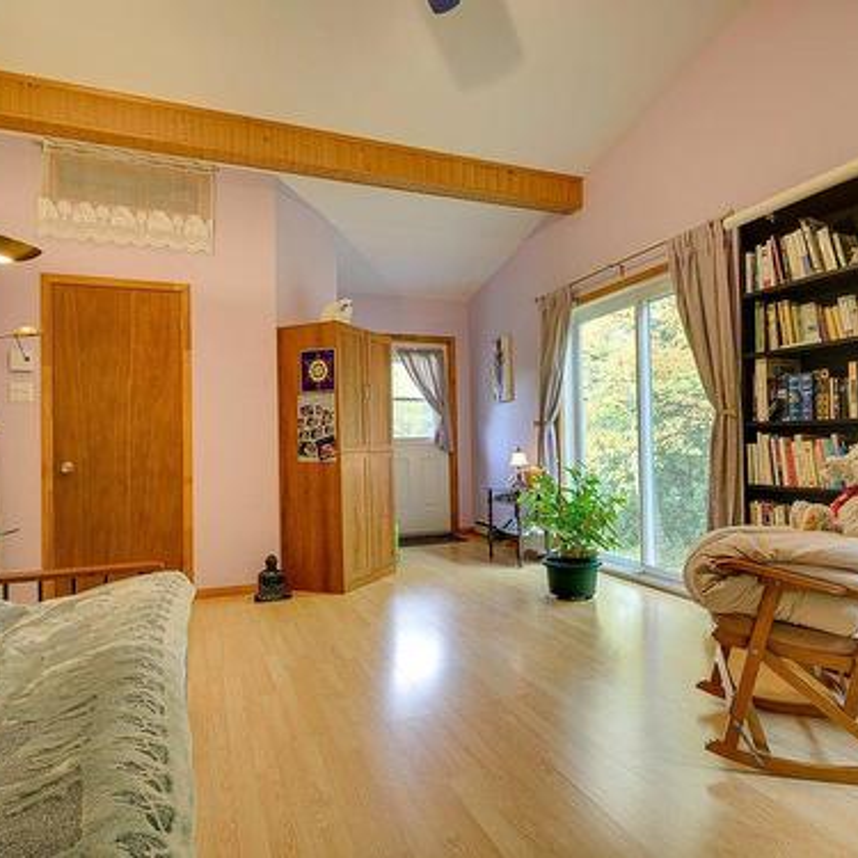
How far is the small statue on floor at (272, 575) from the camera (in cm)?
389.8
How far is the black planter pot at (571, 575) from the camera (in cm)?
371.7
